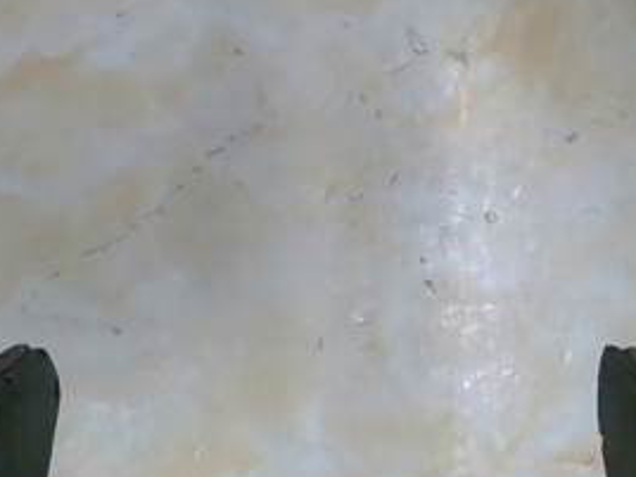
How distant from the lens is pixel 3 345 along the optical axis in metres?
0.233

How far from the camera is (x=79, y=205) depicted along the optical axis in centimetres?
23.1

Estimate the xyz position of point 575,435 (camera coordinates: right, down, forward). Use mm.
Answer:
(68, 52, 270)

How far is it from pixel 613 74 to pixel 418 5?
0.177ft

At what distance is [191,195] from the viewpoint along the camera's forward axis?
23.7 centimetres

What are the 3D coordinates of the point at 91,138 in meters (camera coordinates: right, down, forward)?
(-0.051, -0.022, 0.230)

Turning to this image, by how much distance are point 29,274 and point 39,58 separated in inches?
1.89

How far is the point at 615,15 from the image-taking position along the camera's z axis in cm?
25.4

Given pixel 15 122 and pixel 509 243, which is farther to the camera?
pixel 509 243

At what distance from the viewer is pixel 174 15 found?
9.03 inches

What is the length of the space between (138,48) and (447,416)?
118 mm

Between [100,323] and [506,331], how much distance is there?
101 mm

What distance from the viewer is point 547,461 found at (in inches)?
10.62

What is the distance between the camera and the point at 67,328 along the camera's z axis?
0.235m

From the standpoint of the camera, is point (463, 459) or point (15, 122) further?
point (463, 459)

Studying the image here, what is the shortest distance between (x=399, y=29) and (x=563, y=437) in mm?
115

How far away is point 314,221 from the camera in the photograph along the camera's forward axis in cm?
24.5

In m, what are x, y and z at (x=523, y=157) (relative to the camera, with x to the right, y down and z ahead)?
(0.051, -0.020, 0.254)

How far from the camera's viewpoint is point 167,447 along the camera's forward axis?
0.245m

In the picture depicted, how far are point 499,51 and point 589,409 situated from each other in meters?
0.097
